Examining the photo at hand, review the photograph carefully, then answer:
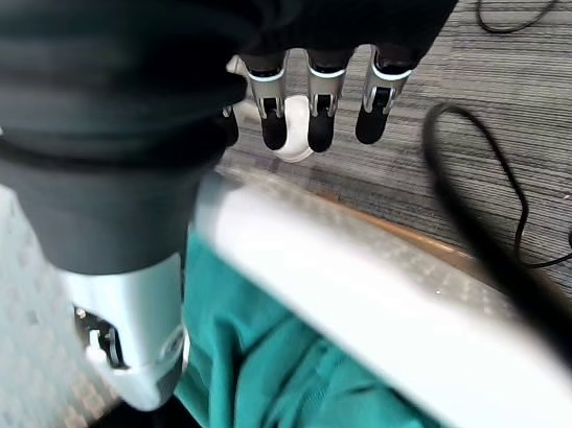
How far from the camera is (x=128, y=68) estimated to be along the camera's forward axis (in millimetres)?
48

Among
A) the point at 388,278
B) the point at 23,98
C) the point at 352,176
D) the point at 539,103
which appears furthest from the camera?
the point at 352,176

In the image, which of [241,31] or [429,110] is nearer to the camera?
[241,31]

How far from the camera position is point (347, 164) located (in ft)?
2.049

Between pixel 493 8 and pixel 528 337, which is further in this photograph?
pixel 493 8

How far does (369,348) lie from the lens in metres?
0.080

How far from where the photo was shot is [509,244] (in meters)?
0.484

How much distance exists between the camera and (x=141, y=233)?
6.2 centimetres

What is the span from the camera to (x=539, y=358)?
6.8 cm

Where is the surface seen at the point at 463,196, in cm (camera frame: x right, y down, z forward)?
(27.4, -2.6, 51.3)

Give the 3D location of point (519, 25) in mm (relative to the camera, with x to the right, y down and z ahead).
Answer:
(340, -275, 492)

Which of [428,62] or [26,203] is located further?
[428,62]

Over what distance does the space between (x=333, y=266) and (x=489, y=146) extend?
520 mm

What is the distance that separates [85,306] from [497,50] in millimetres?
623

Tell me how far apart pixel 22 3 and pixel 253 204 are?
0.063 meters

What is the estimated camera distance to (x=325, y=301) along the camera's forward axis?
8.4 centimetres

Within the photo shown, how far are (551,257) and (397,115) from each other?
12.25 inches

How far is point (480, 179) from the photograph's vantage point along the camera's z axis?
50.3cm

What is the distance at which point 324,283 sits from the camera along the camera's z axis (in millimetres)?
85

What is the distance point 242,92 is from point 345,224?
46 millimetres

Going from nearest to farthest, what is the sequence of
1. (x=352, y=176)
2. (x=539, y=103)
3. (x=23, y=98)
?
(x=23, y=98), (x=539, y=103), (x=352, y=176)

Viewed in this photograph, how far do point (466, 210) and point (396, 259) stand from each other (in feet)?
1.614

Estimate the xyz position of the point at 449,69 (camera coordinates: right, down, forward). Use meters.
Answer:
(0.258, -0.229, 0.535)
